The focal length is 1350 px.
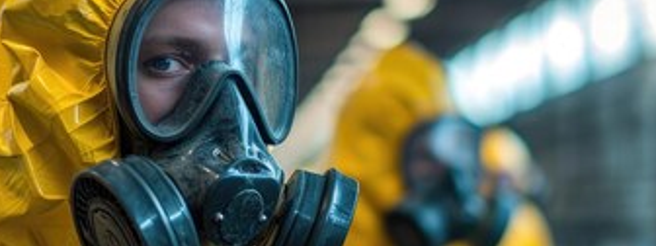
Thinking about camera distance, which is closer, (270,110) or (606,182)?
(270,110)

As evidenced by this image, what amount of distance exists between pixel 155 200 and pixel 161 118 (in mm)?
146

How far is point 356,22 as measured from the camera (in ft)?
61.6

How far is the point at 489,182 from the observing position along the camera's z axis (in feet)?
16.2

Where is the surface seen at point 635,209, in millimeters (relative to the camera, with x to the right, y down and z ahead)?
(3261, 921, 14268)

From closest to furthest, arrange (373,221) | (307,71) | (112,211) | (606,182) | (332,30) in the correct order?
(112,211) < (373,221) < (606,182) < (332,30) < (307,71)

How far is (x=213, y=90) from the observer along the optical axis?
1.73 metres

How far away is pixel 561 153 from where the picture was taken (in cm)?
1876

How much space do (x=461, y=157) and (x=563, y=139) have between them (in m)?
14.8

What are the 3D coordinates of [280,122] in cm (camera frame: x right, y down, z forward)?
(-7, 0, 187)

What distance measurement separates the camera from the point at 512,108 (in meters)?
22.2

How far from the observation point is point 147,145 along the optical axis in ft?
5.70

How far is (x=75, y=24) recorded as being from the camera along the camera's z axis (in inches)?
68.1

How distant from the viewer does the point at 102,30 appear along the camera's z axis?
174 centimetres

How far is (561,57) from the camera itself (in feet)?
60.6

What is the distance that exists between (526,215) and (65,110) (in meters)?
4.53

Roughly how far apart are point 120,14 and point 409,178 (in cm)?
242

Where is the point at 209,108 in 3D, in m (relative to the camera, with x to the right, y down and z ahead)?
(-0.15, -0.02, 1.72)

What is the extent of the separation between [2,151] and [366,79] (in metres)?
2.57

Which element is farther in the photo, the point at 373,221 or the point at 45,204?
the point at 373,221

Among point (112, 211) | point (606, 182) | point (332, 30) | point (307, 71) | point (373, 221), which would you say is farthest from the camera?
point (307, 71)

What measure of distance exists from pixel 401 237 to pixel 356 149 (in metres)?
0.35

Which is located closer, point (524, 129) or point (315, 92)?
point (524, 129)
